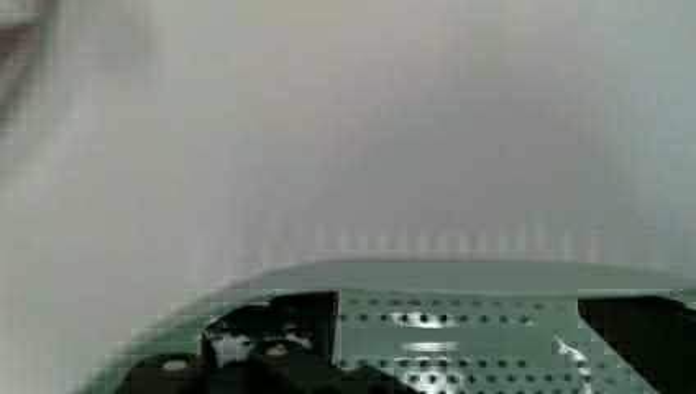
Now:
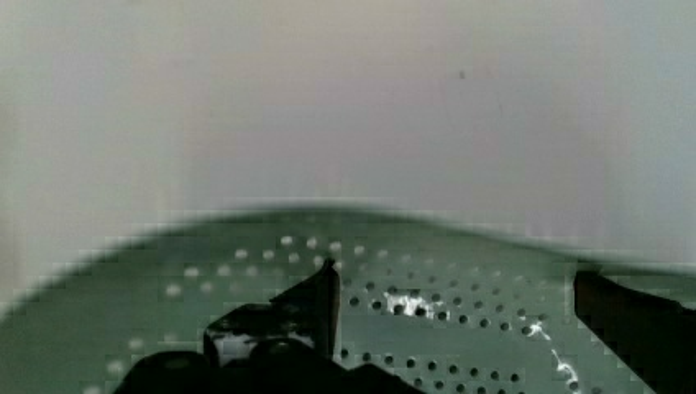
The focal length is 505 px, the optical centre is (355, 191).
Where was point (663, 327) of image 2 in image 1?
on the gripper
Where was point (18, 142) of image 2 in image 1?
out of view
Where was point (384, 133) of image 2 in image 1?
hidden
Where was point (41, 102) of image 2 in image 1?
out of view
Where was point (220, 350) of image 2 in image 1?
on the gripper
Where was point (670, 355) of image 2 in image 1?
on the gripper
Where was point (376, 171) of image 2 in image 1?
hidden
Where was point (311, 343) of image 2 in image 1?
on the gripper
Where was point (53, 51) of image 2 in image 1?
out of view
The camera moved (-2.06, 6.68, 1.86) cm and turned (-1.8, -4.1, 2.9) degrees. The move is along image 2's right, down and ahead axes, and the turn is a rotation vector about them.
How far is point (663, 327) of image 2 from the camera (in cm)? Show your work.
Match in image 1: it moves with the camera, so can't triangulate
Depth ≈ 12.6 cm
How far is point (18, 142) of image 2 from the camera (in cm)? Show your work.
Match in image 1: out of view, so can't triangulate
Depth ≈ 18.2 cm
